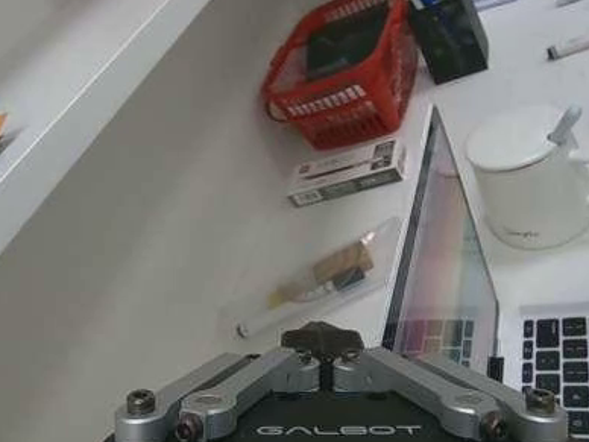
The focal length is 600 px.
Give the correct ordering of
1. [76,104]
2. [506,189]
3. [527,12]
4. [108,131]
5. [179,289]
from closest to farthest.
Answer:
[76,104], [506,189], [108,131], [179,289], [527,12]

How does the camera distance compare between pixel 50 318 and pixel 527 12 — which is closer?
pixel 50 318

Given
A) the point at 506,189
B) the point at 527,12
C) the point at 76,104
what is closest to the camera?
the point at 76,104

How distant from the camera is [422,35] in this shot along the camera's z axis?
29.70 inches

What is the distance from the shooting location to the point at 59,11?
0.531 metres

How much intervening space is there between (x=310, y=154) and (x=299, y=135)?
41mm

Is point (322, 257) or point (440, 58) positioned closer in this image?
point (322, 257)

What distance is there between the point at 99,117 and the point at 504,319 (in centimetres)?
35.2

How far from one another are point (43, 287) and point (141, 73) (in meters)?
0.274

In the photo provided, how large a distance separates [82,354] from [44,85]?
0.926 feet

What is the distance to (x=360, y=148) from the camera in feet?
2.418

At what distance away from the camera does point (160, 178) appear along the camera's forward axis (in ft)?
2.035

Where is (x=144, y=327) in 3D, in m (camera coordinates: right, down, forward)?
(-0.143, 0.101, 0.573)

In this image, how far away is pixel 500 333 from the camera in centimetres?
46.7

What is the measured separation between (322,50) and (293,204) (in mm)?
256

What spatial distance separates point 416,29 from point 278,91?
0.631 ft

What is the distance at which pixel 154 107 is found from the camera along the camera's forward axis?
24.69 inches

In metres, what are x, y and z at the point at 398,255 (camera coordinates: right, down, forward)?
(0.048, 0.016, 0.280)

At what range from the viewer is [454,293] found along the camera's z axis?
0.354 meters

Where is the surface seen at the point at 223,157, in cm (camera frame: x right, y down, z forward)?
(-8.5, -7.7, 71.5)

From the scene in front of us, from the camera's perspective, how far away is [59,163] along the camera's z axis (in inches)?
9.36

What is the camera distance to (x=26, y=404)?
1.515ft

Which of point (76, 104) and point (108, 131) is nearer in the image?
point (76, 104)
